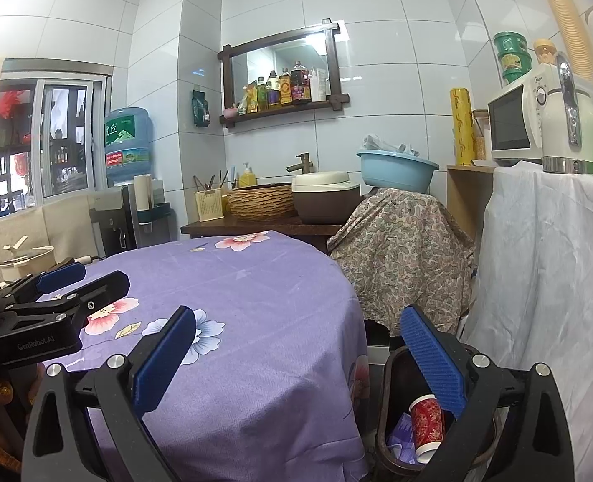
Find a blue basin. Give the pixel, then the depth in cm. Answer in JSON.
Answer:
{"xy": [396, 168], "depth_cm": 86.1}

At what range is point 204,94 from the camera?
1.252 m

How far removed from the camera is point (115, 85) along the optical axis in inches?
42.63

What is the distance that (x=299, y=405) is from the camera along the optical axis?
0.229 meters

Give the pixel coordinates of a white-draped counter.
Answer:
(557,277)

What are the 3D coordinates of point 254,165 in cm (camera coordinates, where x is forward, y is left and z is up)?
(145.9, 25.1, 44.4)

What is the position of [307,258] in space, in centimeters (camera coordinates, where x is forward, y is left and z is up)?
(56.2, -2.5, -3.9)

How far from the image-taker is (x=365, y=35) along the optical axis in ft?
3.387

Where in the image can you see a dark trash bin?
[394, 386]

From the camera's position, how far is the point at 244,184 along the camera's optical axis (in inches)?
56.36

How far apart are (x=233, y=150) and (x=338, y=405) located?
1497 mm

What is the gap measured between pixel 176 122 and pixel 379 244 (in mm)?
1117

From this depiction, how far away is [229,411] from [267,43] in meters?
1.658

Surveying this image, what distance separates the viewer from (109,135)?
0.965 metres

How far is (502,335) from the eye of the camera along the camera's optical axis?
16.14 inches

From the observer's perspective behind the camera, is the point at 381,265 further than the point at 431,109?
No

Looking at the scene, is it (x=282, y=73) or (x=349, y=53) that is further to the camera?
(x=282, y=73)

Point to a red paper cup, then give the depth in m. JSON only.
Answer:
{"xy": [427, 426], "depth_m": 0.383}

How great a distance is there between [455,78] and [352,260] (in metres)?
1.112

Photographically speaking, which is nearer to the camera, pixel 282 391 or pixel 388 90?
pixel 282 391

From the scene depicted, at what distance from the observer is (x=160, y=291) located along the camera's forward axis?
0.467m
